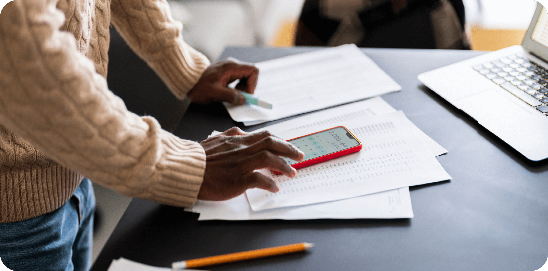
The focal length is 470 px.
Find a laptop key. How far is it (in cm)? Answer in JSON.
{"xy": [520, 94], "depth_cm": 76.9}
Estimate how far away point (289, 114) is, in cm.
82.7
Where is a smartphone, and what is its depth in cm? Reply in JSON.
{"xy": [324, 145], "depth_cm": 71.8}
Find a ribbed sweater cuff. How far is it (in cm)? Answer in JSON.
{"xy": [178, 172], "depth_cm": 60.8}
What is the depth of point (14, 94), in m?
0.509
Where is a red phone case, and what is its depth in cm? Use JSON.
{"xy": [327, 155], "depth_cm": 69.8}
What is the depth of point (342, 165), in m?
0.694
